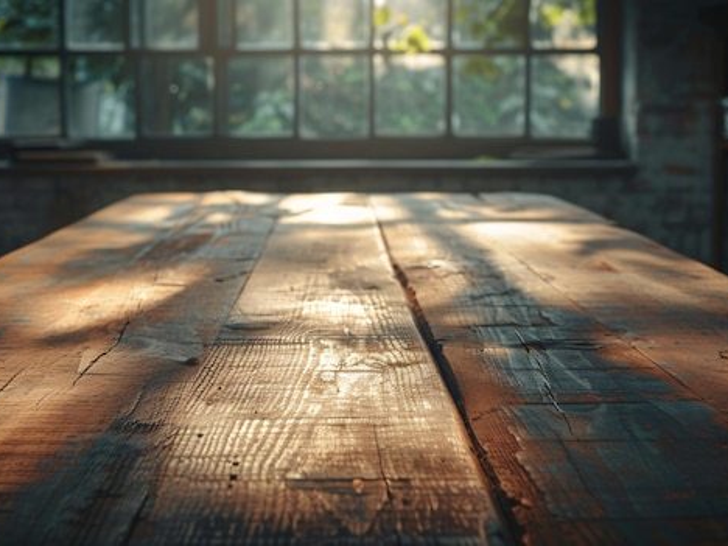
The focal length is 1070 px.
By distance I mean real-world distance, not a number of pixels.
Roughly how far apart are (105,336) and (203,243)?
33.2 inches

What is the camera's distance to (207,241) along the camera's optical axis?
2.04 meters

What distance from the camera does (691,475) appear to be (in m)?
0.75

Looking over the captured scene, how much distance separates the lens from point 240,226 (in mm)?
2284

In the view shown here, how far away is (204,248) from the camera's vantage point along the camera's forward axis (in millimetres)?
1955

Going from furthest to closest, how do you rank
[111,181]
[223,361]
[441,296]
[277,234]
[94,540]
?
[111,181], [277,234], [441,296], [223,361], [94,540]

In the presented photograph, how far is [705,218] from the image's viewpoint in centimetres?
507

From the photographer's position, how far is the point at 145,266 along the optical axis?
1.73m

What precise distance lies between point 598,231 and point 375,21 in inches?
132

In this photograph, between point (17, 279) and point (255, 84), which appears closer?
point (17, 279)

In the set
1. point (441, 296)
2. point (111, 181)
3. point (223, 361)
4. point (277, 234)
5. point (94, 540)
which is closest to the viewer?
point (94, 540)

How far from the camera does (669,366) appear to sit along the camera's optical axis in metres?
1.05

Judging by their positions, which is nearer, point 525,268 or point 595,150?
point 525,268

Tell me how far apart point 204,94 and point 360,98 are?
78cm

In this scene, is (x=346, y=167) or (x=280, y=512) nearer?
(x=280, y=512)

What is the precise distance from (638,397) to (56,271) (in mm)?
1031

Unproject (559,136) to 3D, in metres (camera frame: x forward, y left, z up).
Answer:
(5.35, -0.97, 0.68)

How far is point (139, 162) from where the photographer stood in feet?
16.7

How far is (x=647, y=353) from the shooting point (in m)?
1.10

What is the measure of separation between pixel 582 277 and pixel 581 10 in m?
3.99

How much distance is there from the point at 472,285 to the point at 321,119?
153 inches

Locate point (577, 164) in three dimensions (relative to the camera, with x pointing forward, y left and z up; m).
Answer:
(5.03, -1.00, 0.51)

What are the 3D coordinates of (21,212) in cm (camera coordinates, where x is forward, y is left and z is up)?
(501, 162, 29)
